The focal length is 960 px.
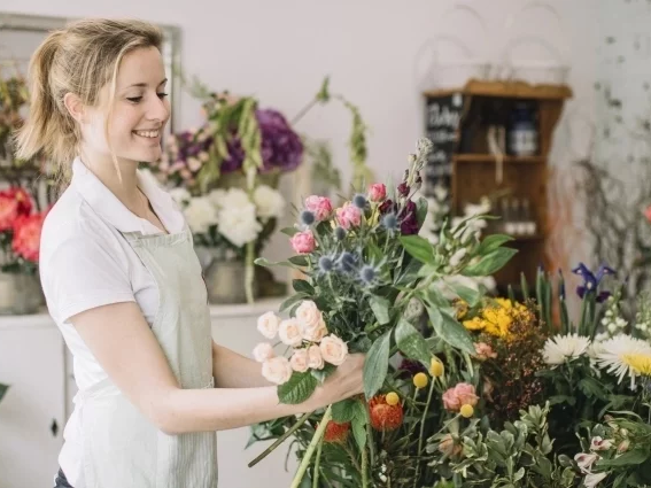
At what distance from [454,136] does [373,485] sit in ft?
9.57

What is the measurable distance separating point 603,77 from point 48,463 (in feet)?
11.3

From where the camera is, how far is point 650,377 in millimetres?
1691

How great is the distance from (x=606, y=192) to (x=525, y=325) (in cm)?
341

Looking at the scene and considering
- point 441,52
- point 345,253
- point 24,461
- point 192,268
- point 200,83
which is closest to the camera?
point 345,253

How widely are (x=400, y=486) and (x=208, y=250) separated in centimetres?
206

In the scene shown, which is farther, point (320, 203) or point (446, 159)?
point (446, 159)

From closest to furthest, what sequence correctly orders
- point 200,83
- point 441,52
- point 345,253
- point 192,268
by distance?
point 345,253 → point 192,268 → point 200,83 → point 441,52

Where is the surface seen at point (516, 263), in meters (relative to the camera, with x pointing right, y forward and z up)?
(0.96, 4.85, -0.10)

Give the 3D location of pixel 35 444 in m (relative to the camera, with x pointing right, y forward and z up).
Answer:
(-0.94, 3.11, -0.65)

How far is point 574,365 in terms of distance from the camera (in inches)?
71.6

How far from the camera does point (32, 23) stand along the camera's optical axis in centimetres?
356

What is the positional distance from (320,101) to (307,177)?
497mm

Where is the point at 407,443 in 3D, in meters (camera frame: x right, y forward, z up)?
(0.14, 1.69, -0.35)

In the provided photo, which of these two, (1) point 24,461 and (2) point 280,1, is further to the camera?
(2) point 280,1

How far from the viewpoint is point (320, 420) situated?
5.39 feet

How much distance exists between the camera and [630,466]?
1.49 meters

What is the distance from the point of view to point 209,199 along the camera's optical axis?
11.4 ft

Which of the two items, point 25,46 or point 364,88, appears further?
point 364,88

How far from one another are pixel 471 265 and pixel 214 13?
293 cm

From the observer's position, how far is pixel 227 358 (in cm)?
180

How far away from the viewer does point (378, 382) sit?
1292 millimetres

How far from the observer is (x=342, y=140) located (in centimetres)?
425
